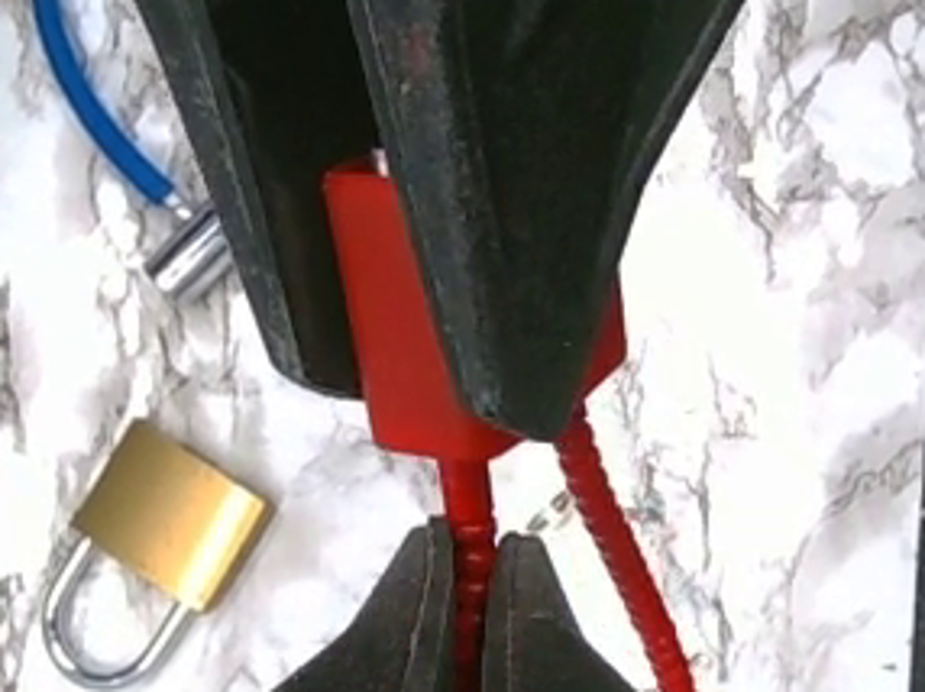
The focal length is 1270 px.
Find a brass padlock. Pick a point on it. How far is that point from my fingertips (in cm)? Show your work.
Where the fingertips would meet: pixel (481, 566), depth ≈ 14.9 cm
Brass padlock: pixel (163, 512), depth ≈ 48.8 cm
Forward = object depth − fingertip depth = 48.8 − 14.9 = 33.9 cm
Right of the fingertips ≈ -13.7 cm
Down from the fingertips ≈ 2.2 cm
Total distance = √(forward² + right² + down²) = √(33.9² + (-13.7)² + 2.2²) = 36.6 cm
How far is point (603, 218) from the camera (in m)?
0.124
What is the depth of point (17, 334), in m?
0.528
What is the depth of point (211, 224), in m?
0.499
